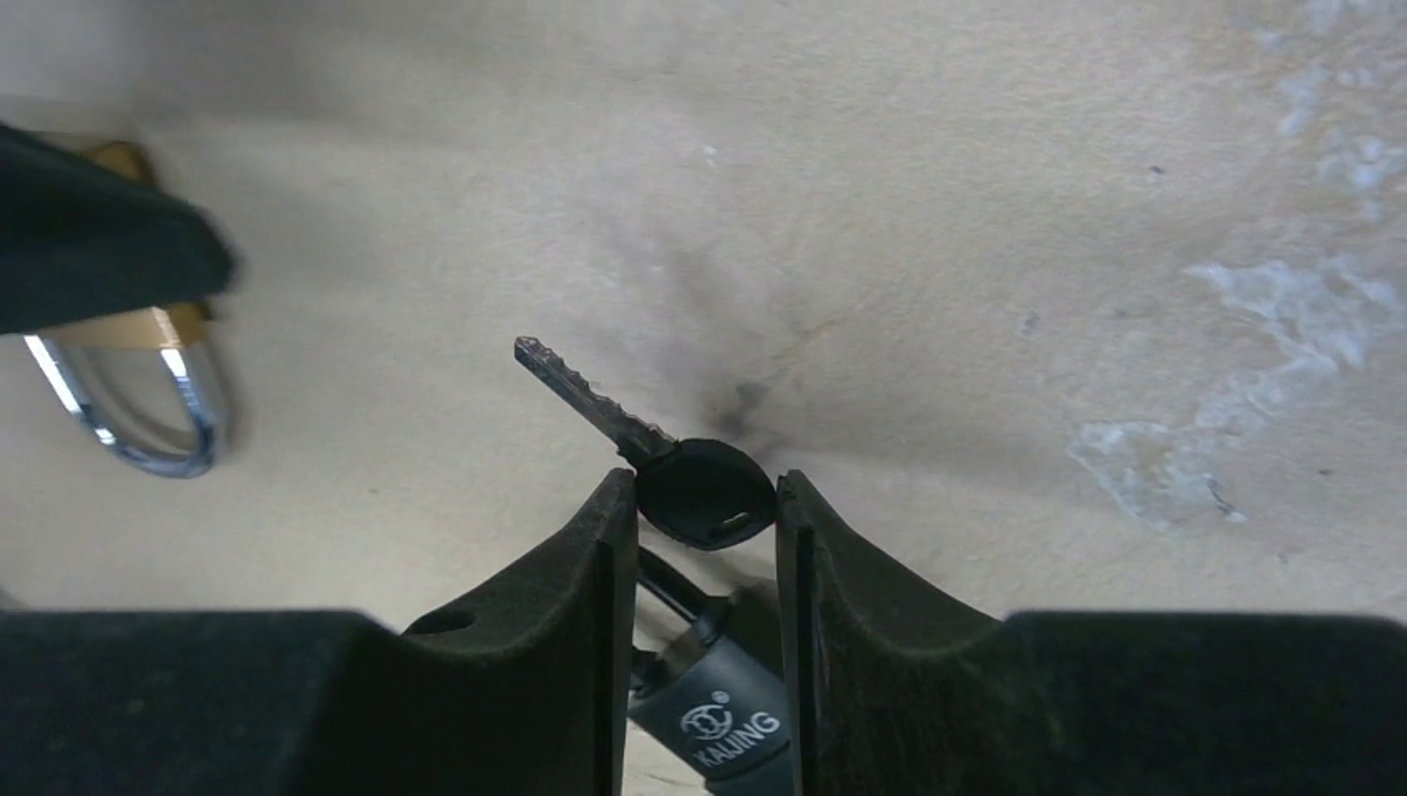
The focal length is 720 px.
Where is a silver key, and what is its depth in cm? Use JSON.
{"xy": [642, 443], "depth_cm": 13.5}
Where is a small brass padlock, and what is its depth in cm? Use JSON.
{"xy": [163, 330], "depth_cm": 18.0}
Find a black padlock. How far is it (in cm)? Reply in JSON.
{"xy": [710, 689], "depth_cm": 17.4}
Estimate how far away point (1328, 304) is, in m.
0.12
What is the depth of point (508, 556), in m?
0.21
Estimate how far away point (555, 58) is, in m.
0.13
